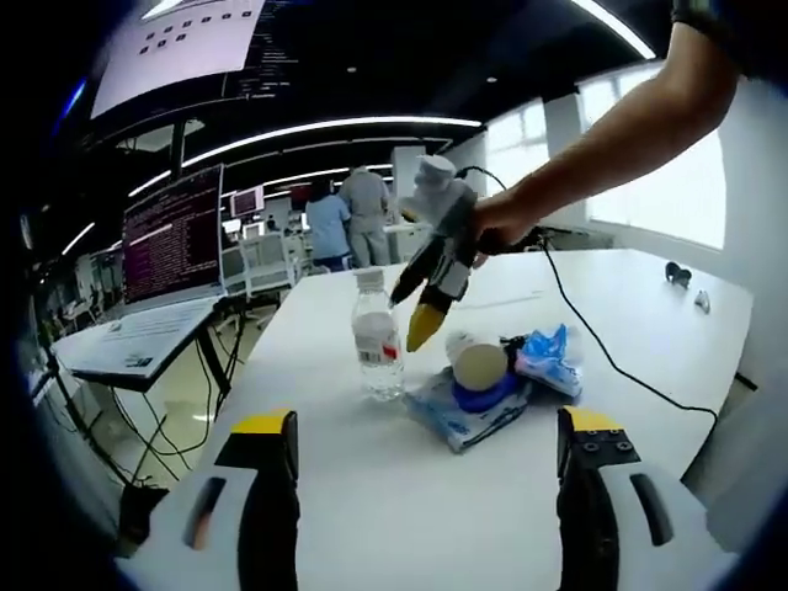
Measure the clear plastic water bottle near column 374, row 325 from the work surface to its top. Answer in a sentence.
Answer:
I'd say 16.9 centimeters.
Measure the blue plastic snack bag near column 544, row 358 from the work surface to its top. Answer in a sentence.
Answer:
I'd say 6.0 centimeters.
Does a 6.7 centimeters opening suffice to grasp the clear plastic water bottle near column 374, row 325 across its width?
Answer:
yes
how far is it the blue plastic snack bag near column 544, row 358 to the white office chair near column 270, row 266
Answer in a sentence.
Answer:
I'd say 248.4 centimeters.
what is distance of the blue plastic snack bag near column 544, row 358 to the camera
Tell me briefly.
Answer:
30.9 centimeters.
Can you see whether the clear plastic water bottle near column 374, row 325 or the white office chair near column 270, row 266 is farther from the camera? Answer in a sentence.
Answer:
It's the white office chair.
